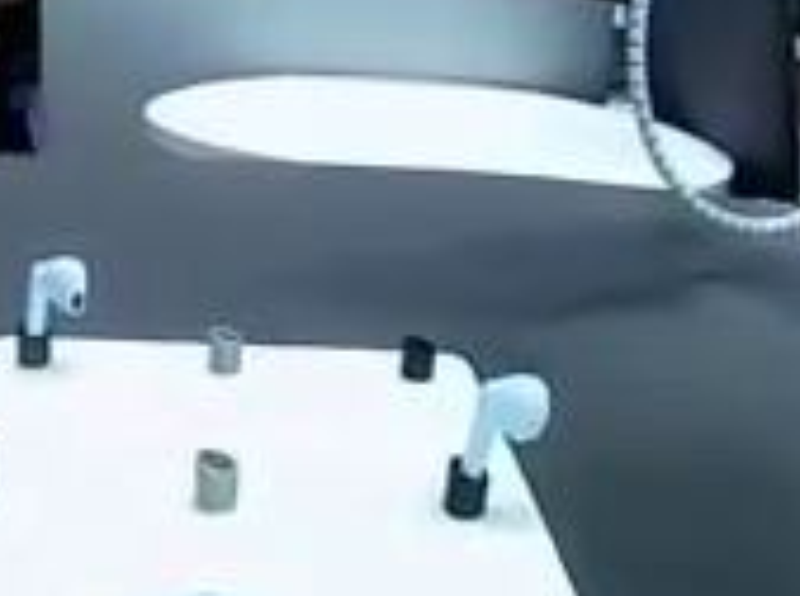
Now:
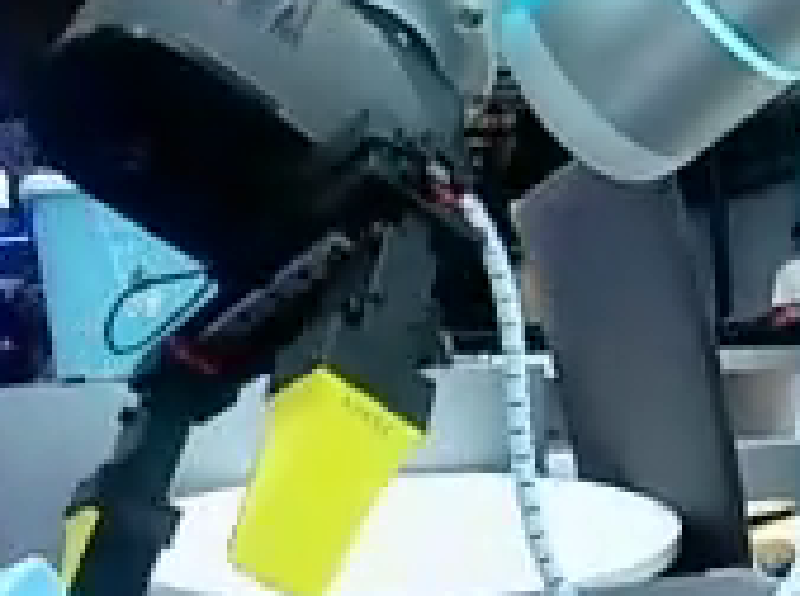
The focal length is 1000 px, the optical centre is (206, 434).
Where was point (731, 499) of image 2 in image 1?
[788, 165]
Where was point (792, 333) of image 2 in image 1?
out of view
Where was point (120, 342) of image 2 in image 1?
out of view
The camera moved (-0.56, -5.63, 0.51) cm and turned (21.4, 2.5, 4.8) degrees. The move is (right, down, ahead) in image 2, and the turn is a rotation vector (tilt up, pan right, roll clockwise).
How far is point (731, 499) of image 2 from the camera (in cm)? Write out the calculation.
Same point in image 1: (788, 165)
Lens distortion: too large to triangulate
Depth by eye ≈ 91.1 cm
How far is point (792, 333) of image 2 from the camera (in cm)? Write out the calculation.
Same point in image 1: out of view, so can't triangulate
Depth by eye ≈ 245.7 cm
